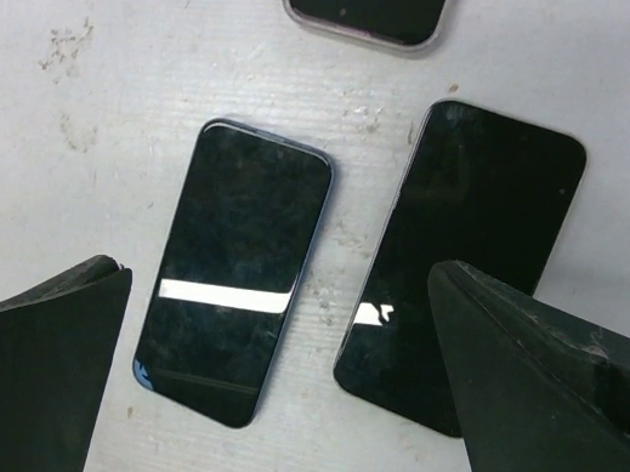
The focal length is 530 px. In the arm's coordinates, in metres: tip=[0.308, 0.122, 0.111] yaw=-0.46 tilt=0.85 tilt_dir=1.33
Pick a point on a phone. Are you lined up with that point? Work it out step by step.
Phone: pixel (259, 177)
Going straight down, the gripper lands at: (333, 227)
Offset right in the picture: about -0.034 m
Offset up in the picture: about 0.024 m
Picture right, in the arm's axes = (cos(yaw), sin(yaw)) = (cos(-0.46), sin(-0.46)) = (0.896, -0.444)
Picture up, in the arm's axes = (-sin(yaw), cos(yaw)) = (0.444, 0.896)
Move = offset right * picture right + offset up * picture up = -0.034 * (0.896, -0.444) + 0.024 * (0.444, 0.896) = (-0.020, 0.037) m
New position = tip + move = (0.308, 0.122) + (-0.020, 0.037) = (0.288, 0.159) m
Length of the move = sqrt((-0.020)^2 + 0.037^2) = 0.042 m
Lined up (within 0.02 m)? 0.042 >= 0.02, so no
